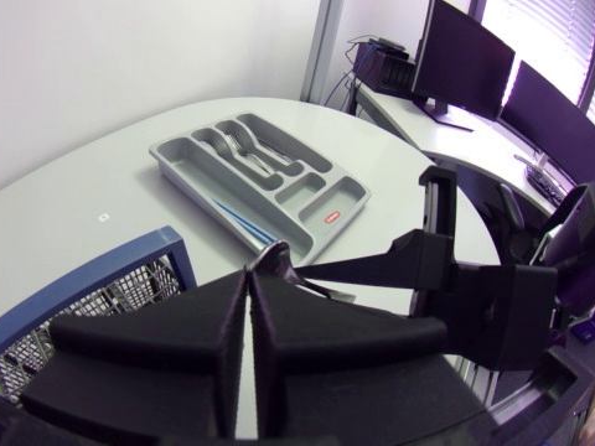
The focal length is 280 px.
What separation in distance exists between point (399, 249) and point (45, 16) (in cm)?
66.0

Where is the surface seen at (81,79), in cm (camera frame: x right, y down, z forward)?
(-46.2, -31.3, 41.9)

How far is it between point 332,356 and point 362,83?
4.745 feet

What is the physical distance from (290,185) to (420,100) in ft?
3.910

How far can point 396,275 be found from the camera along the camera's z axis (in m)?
0.136

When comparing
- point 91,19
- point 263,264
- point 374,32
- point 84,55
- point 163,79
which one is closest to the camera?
point 263,264

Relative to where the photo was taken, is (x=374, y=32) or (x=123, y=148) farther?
(x=374, y=32)

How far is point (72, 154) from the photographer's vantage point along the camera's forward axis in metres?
0.477

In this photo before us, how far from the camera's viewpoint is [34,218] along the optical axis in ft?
1.125

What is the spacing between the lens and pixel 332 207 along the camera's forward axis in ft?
1.791

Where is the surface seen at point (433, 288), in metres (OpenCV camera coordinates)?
(0.071, 0.034, 0.132)

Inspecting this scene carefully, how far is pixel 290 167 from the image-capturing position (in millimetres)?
557

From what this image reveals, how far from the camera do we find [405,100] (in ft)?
4.128

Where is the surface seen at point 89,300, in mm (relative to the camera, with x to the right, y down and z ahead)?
(-182, 75, 195)

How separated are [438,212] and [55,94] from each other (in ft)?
2.245

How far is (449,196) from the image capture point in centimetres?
15.5

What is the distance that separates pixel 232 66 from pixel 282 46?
0.282m

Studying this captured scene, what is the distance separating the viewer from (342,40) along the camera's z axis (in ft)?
4.146

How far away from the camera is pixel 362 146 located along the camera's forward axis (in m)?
0.764

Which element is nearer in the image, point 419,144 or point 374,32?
point 419,144

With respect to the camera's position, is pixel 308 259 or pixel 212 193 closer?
pixel 308 259

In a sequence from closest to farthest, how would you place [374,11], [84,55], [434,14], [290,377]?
[290,377] < [84,55] < [434,14] < [374,11]

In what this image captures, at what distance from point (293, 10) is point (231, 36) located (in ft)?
1.145
